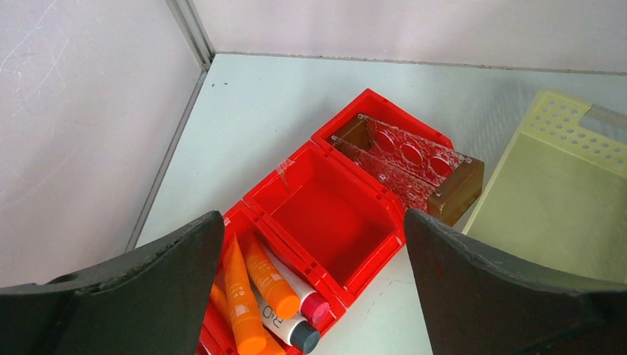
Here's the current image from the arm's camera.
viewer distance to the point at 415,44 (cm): 57
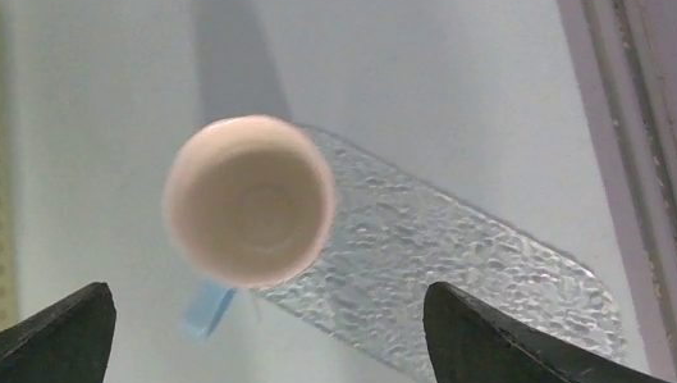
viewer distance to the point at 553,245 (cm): 38
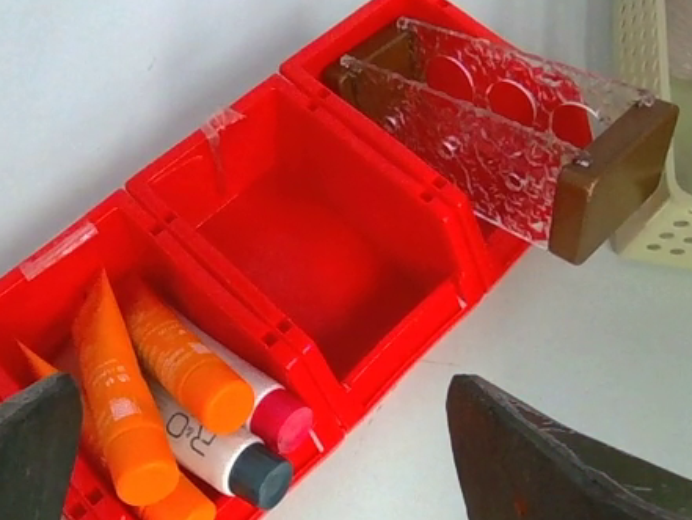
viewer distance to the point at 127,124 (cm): 48
